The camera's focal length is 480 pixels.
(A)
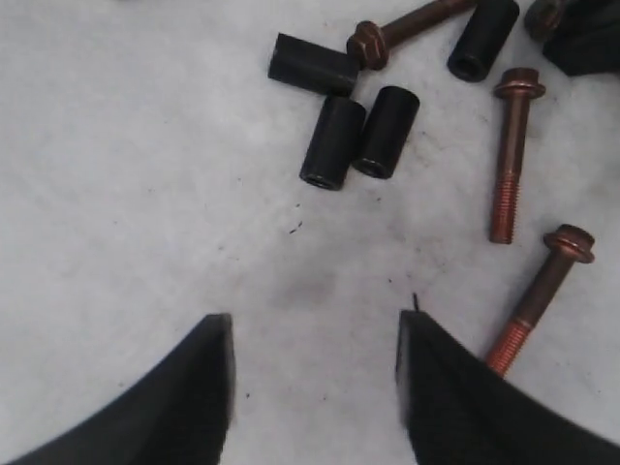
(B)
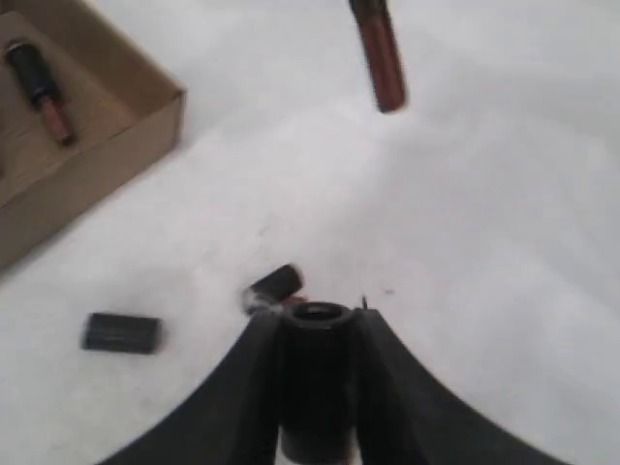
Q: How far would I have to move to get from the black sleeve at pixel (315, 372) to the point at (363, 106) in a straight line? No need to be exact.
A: 426 mm
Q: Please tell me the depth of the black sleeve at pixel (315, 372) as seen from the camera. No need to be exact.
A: 103 mm
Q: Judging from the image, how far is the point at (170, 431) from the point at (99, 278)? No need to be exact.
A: 249 mm
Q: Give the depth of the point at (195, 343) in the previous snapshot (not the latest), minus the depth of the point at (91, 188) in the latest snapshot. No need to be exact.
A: -217 mm
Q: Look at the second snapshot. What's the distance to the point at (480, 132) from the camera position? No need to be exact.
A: 530 mm
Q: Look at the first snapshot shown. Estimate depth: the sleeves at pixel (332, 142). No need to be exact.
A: 188 mm
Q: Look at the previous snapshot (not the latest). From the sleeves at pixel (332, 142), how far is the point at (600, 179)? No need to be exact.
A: 133 mm
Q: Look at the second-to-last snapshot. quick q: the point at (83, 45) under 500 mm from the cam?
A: yes
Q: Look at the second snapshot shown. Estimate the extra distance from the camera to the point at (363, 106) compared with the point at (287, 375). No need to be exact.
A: 394 mm
